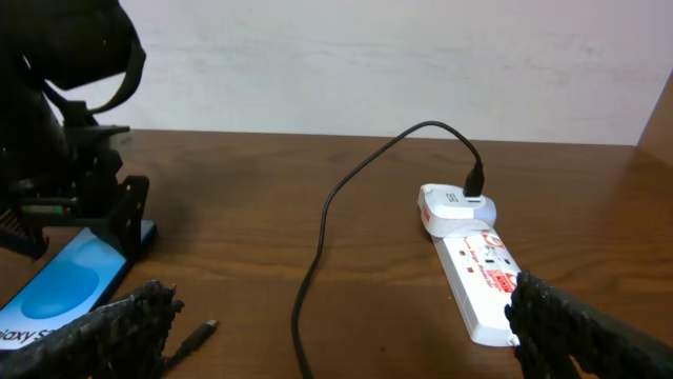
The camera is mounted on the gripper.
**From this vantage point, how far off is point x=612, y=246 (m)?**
0.380 metres

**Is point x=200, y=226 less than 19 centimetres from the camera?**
nope

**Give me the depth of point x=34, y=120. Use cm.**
23.1 centimetres

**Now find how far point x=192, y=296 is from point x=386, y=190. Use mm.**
276 millimetres

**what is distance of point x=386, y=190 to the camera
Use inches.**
18.6 inches

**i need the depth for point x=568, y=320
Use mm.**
71 millimetres

